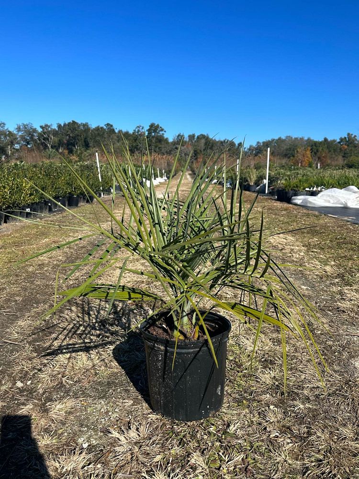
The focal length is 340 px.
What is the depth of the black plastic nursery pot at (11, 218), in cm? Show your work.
Edge pixels: (4, 216), (19, 216)
True size ≈ 33.7 cm
Apparent size = 19 - 4 = 15 px
Distance from the camera = focal length × true size / apparent size = 340 × 33.7 / 15 = 763.9 cm
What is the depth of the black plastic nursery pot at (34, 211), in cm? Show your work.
Edge pixels: (35, 203), (35, 218)
True size ≈ 37.9 cm
Apparent size = 218 - 203 = 15 px
Distance from the camera = focal length × true size / apparent size = 340 × 37.9 / 15 = 859.1 cm
